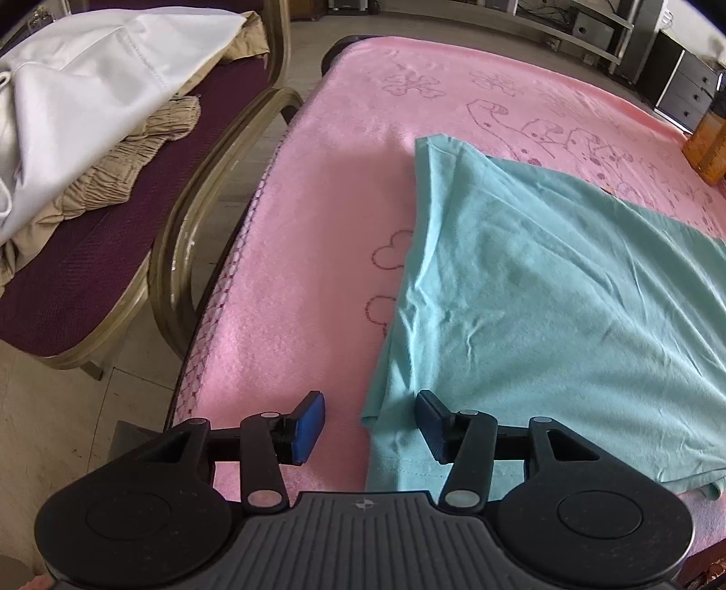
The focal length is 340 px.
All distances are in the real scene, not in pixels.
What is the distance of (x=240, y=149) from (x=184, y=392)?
194 millimetres

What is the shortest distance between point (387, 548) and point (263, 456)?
0.04 meters

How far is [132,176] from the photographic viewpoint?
146 mm

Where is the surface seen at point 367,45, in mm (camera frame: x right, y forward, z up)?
(1, 363, 387)

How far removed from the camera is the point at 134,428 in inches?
6.52

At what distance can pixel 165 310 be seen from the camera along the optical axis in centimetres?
20.0

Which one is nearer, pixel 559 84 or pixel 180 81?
pixel 180 81

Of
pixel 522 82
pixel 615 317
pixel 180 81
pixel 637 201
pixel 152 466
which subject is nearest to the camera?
pixel 152 466

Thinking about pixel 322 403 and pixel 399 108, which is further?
pixel 399 108

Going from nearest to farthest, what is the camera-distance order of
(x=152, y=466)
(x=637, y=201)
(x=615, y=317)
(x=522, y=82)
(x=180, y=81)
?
(x=152, y=466)
(x=180, y=81)
(x=615, y=317)
(x=637, y=201)
(x=522, y=82)

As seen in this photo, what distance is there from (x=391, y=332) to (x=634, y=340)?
0.17 metres

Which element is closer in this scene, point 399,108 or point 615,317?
point 615,317

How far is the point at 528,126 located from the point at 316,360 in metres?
0.32

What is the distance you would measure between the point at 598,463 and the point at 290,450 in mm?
86

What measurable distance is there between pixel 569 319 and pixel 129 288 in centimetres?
27.5

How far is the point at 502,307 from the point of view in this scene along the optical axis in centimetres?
17.8

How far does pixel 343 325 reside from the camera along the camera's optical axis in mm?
182

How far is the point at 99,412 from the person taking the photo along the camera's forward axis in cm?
50.4

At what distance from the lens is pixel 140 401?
520 millimetres

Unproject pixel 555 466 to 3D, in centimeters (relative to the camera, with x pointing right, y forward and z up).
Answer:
(4.4, 6.5, -3.5)

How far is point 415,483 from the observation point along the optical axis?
5.44 inches

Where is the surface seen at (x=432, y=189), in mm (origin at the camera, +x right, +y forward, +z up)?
(41, 198, 81)

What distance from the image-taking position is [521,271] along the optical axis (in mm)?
187
